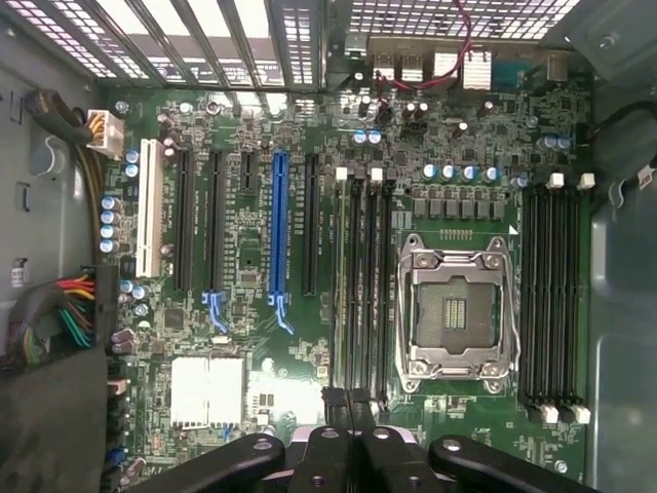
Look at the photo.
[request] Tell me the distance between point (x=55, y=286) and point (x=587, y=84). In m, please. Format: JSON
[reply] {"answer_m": 0.35}
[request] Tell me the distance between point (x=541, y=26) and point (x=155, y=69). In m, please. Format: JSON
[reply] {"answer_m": 0.22}
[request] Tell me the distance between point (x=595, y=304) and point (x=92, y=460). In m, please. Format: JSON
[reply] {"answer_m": 0.32}
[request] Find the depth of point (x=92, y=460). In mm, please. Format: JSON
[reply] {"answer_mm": 223}
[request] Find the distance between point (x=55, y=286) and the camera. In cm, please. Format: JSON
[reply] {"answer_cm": 21}
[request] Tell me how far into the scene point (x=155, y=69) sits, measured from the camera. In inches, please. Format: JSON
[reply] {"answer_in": 9}
